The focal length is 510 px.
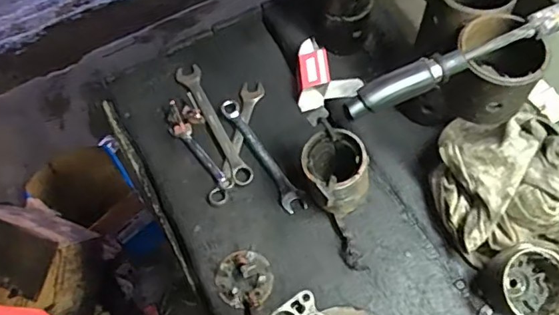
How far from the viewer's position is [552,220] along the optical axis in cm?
54.3

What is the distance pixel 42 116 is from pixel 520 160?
1790mm

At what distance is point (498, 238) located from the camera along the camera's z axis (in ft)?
1.907

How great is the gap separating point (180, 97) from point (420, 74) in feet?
1.356

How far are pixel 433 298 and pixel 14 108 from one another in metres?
1.805

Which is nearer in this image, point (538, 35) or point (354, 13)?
point (538, 35)

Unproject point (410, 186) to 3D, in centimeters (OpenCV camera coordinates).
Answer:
(17.9, 3.9, 69.5)

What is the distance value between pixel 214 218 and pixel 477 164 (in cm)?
34.6

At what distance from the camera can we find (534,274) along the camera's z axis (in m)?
0.589

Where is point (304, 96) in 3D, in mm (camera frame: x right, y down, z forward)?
(37, -92, 758)

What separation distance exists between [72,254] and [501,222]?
108.8 cm

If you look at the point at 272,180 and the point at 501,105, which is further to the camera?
the point at 272,180

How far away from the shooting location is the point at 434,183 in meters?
0.651

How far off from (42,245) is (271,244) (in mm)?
846

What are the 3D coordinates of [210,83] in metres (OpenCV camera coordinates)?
(-0.111, -0.118, 0.807)

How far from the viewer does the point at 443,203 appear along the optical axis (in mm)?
631

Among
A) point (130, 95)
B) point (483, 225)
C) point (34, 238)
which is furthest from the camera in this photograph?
point (34, 238)

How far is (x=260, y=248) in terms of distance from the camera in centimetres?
67.3

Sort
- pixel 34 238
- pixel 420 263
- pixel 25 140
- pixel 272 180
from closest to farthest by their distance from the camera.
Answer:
1. pixel 420 263
2. pixel 272 180
3. pixel 34 238
4. pixel 25 140

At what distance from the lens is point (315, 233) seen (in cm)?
67.7

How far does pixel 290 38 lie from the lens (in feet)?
2.888

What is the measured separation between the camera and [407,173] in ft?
2.313

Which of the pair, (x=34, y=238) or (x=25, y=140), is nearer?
(x=34, y=238)
